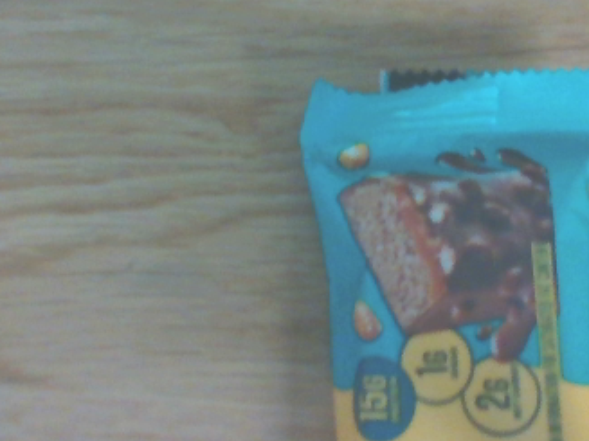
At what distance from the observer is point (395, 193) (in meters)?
0.181

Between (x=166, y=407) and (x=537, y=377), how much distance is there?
6.2cm

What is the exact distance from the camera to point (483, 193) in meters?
0.180

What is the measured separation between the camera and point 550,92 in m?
0.182

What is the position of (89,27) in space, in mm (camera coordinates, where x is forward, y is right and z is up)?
(192, -37, 34)

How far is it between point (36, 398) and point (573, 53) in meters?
0.114

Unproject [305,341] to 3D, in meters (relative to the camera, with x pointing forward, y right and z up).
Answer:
(0.192, 0.002, -0.021)

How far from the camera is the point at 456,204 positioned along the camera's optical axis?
180 millimetres

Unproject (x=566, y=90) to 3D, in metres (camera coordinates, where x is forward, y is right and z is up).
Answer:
(0.182, 0.045, 0.022)

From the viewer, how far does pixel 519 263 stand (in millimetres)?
178

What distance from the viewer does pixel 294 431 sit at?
0.191m

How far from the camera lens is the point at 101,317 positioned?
18.9 centimetres

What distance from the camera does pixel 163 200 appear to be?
19.1 centimetres

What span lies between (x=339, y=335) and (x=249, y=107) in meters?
0.044

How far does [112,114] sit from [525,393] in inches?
3.30

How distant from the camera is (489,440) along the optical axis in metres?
0.177

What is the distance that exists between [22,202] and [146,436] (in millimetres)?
46

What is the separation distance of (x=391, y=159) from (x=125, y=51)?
5.2 cm
